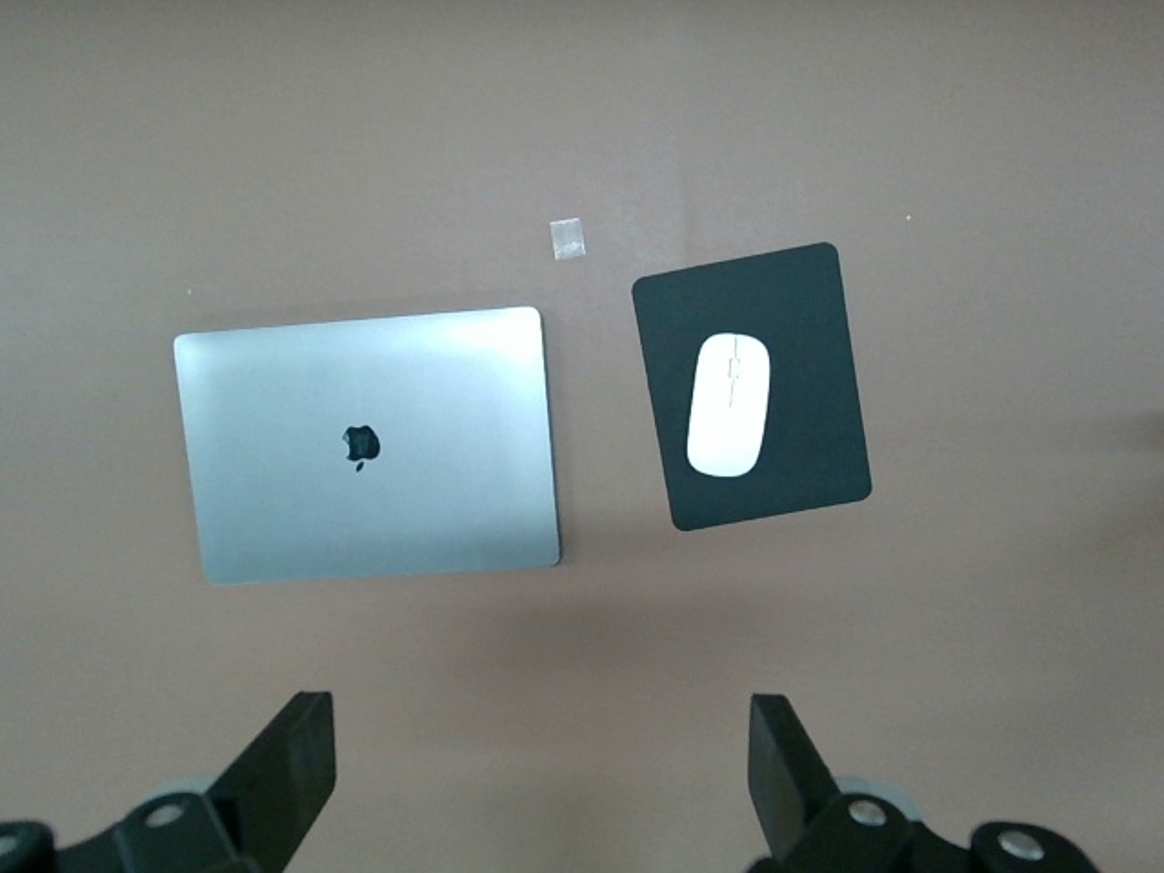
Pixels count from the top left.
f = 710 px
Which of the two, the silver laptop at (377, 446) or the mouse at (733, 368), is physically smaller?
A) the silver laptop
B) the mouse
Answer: B
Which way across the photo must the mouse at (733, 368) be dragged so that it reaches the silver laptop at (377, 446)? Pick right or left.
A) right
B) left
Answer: B
